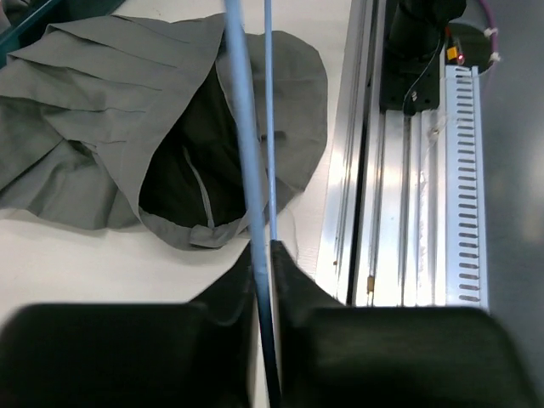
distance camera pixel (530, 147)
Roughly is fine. roughly 38 cm
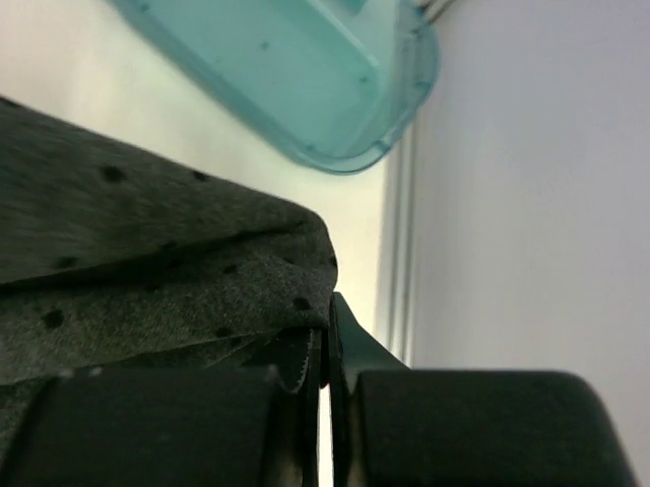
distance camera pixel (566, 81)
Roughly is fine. roughly 38 cm
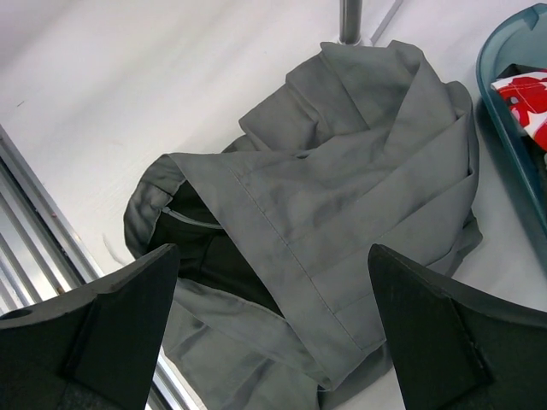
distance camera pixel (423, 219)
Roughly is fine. roughly 30 cm
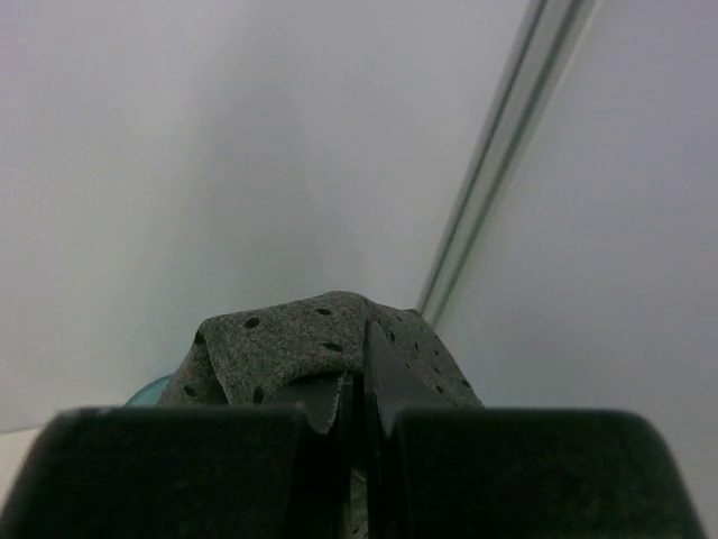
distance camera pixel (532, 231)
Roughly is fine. roughly 38 cm
